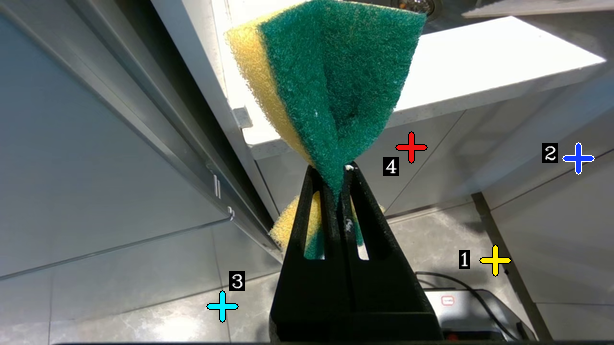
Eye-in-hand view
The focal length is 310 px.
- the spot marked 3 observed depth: 43 in
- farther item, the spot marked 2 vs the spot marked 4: The spot marked 2
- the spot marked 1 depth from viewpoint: 42 in
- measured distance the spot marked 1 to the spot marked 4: 31 in
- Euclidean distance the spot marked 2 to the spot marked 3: 43 in
